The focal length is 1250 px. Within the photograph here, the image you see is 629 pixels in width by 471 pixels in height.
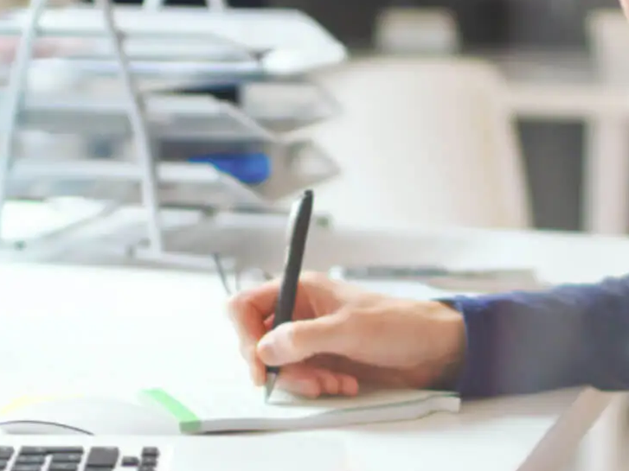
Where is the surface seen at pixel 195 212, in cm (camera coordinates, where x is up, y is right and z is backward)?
(2, -10, -106)

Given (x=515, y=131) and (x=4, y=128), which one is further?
(x=515, y=131)

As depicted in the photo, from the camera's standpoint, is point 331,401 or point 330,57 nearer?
point 331,401

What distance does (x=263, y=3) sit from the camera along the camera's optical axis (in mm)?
1123

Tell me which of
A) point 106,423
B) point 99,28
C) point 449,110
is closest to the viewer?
point 106,423

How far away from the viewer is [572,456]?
0.64 meters

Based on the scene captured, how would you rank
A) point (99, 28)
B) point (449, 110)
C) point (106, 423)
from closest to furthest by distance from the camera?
point (106, 423) → point (99, 28) → point (449, 110)

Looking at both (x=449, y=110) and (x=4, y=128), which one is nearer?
(x=4, y=128)

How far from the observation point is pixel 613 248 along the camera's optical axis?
948 millimetres

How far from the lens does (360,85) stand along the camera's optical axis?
46.6 inches

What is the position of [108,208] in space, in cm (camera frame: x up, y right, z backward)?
(2, -16, -99)

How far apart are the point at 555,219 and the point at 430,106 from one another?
0.16 metres

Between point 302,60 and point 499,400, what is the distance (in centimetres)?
40

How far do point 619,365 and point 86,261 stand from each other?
1.38 feet

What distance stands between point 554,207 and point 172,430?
730 mm

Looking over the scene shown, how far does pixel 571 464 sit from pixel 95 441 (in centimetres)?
26

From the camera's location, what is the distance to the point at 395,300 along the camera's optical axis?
66 centimetres

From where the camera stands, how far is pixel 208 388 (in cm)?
63

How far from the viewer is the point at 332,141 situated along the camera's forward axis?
1199 mm

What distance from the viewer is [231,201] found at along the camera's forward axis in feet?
3.09

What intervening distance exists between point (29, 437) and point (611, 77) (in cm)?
72

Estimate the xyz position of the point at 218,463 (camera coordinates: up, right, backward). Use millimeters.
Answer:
(-95, -40, -523)

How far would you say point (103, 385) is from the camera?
630mm
